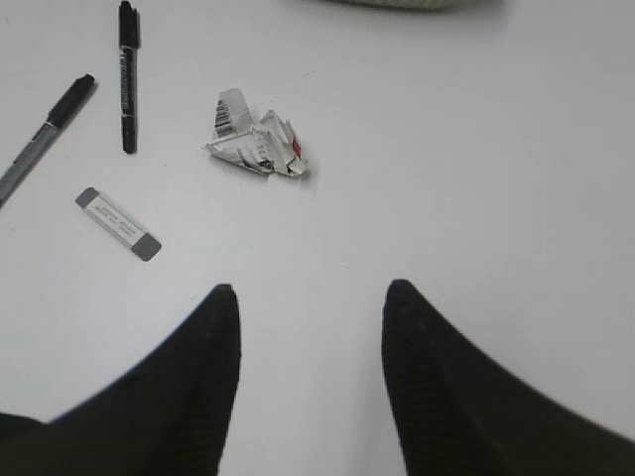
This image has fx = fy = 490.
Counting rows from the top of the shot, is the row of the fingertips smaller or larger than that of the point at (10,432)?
smaller
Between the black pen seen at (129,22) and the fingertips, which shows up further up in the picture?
the black pen seen at (129,22)
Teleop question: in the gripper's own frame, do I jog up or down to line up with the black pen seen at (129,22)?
up
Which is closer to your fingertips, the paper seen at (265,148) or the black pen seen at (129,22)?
the paper
